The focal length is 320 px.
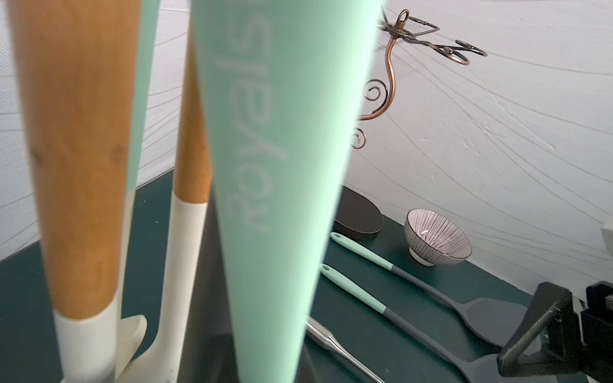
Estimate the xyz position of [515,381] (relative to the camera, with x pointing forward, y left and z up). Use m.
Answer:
(0.446, -0.254, -0.220)

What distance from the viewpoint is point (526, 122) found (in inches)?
23.01

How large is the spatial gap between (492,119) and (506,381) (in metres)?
0.381

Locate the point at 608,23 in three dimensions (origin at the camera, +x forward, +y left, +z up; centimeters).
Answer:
(50.1, -42.1, 22.5)

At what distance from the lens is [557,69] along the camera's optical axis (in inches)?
21.33

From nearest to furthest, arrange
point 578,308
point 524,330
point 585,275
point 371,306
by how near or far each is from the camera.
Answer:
point 524,330 < point 578,308 < point 371,306 < point 585,275

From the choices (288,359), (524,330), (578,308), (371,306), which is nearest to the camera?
(288,359)

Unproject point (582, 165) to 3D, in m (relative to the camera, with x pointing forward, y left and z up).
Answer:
(0.587, -0.445, 0.042)

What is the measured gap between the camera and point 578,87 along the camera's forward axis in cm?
54.3

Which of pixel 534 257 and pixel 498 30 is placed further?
pixel 534 257

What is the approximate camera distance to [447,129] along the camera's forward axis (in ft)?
2.065

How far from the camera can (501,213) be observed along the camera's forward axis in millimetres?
663

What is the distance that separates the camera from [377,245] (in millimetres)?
598

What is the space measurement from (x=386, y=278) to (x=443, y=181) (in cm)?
24.4

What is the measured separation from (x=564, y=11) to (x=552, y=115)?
14.5 cm

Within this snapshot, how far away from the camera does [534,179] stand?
0.619m

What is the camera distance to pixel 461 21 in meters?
0.551

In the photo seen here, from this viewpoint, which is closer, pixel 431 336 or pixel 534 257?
pixel 431 336

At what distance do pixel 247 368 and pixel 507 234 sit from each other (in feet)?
2.383

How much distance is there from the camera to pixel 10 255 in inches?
13.74

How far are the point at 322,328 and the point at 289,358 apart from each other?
1.211ft

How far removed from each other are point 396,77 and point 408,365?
45.1cm

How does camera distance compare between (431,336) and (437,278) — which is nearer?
(431,336)
